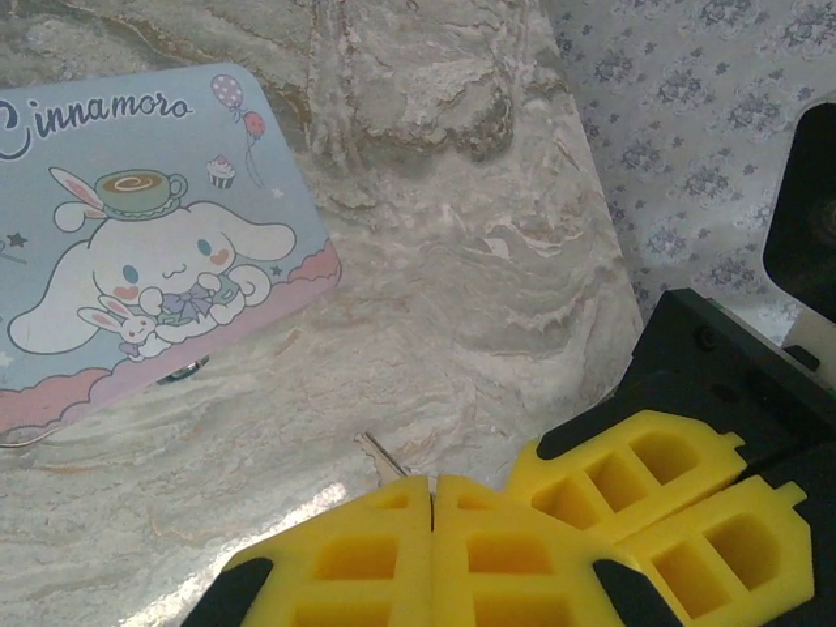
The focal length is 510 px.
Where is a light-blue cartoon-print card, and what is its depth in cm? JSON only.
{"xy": [163, 231], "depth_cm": 23.1}
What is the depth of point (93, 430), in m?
0.266
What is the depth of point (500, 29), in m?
0.549
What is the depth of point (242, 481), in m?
0.311
